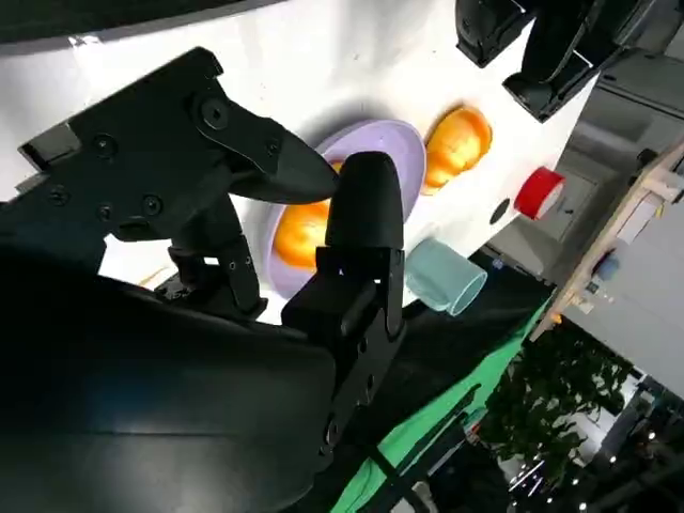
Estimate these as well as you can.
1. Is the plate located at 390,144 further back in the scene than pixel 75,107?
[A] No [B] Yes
B
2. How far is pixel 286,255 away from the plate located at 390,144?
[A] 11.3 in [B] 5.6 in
B
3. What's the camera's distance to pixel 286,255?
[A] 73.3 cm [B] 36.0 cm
B
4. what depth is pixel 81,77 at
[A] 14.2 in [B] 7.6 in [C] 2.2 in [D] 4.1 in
B
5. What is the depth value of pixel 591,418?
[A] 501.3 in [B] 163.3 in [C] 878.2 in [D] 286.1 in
B
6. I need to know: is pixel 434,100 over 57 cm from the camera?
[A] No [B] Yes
A
